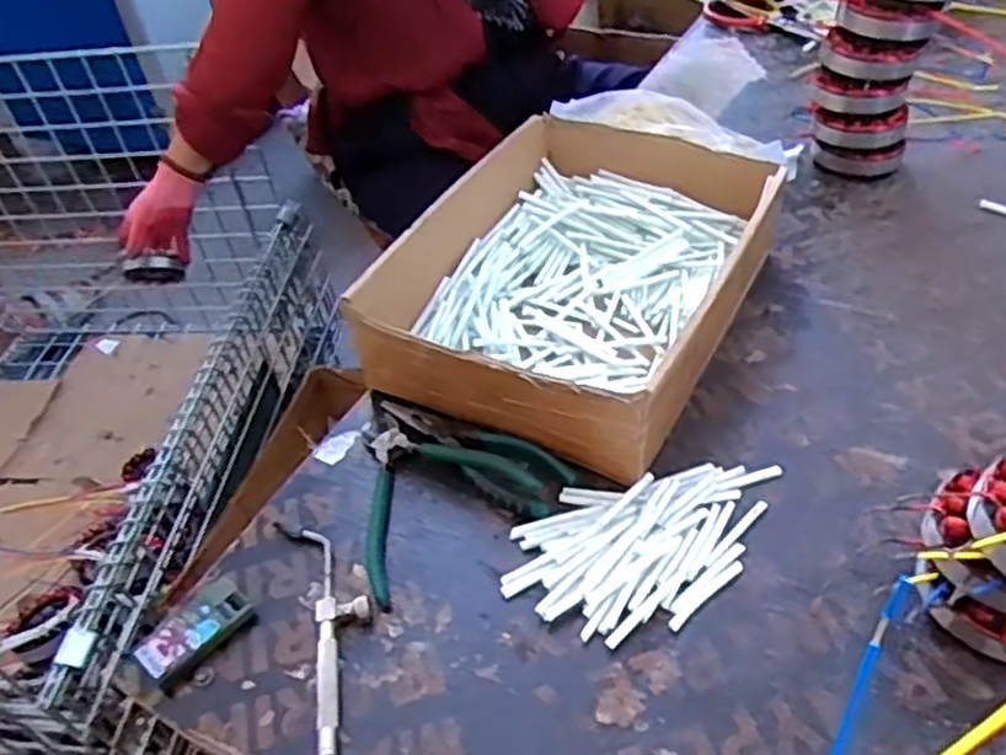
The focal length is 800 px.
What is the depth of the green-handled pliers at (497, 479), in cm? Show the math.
Opposite edges: (386, 398), (386, 613)
Real size parallel to the image plane ≈ 15.0 cm
Apparent size = 613 - 398 = 215 px
Depth = focal length * real size / apparent size = 800 * 15.0 / 215 = 55.8 cm
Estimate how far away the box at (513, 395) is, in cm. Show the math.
Opposite edges: (354, 281), (686, 406)
Real size parallel to the image plane ≈ 29.5 cm
Apparent size = sqrt((686 - 354)^2 + (406 - 281)^2) = 355 px
Depth = focal length * real size / apparent size = 800 * 29.5 / 355 = 66.5 cm
